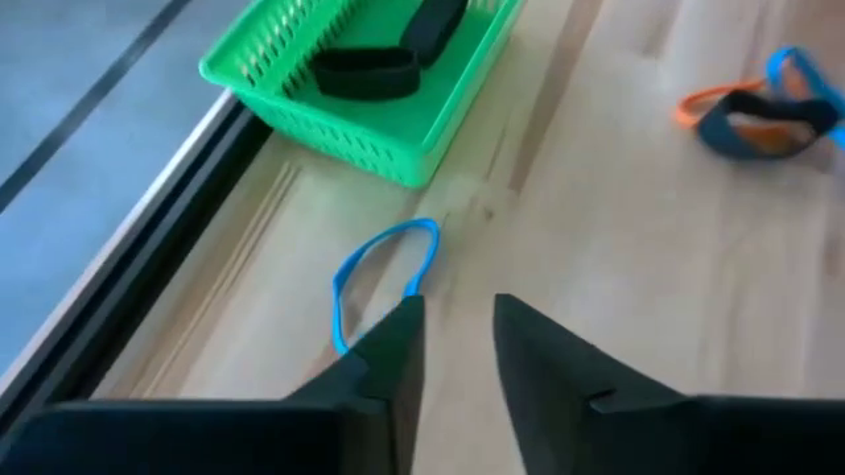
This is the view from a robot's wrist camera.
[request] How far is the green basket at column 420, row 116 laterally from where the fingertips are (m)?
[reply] left 0.013
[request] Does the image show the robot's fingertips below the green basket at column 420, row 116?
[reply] yes
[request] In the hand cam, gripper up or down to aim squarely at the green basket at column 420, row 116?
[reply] up
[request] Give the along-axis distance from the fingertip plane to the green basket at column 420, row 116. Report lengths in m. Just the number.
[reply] 0.144
